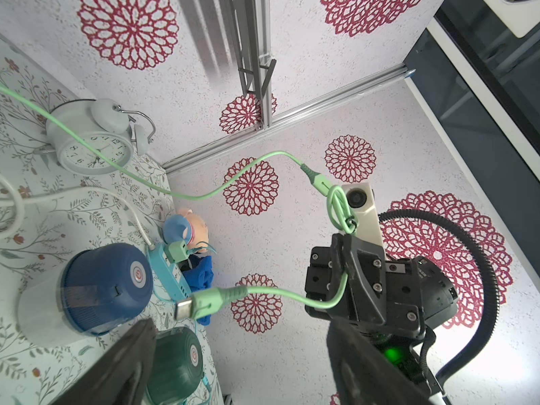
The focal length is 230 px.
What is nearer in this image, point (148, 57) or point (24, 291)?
point (24, 291)

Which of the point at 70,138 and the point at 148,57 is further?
the point at 148,57

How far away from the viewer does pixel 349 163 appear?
84.8cm

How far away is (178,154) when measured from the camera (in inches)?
31.17

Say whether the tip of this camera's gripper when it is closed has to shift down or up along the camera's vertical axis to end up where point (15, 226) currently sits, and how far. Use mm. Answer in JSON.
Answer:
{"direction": "up", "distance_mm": 25}

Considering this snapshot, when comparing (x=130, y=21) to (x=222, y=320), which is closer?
(x=130, y=21)

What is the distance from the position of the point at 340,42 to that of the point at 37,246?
0.780 m

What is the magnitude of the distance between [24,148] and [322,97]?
0.835 m

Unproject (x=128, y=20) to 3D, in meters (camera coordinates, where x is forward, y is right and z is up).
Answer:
(0.377, -0.253, 0.305)

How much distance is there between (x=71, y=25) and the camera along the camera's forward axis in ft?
1.130

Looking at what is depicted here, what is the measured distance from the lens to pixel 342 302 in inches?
7.65

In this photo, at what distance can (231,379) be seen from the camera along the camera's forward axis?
0.688 meters

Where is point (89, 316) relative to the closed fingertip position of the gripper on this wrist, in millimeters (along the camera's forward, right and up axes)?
(110, -167, -55)

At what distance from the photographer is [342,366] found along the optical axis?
0.090m

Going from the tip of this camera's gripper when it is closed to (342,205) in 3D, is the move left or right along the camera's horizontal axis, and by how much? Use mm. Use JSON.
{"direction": "right", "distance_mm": 66}

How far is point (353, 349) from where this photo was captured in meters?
0.082

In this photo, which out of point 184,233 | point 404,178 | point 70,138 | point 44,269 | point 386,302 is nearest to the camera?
point 386,302

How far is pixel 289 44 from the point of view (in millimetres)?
585

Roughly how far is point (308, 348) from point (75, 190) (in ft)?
2.356

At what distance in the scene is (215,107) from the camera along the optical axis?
2.189 ft

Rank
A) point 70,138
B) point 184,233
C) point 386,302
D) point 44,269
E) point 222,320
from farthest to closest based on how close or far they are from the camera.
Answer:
point 222,320
point 184,233
point 70,138
point 44,269
point 386,302

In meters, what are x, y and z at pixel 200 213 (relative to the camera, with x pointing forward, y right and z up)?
(0.803, -0.256, -0.037)

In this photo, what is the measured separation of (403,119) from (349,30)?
1.322ft

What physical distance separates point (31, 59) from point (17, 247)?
32.5cm

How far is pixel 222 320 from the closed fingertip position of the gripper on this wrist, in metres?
0.720

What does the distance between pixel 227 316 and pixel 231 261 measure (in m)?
0.162

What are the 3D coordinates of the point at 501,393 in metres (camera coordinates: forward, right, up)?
(0.685, 0.618, -0.480)
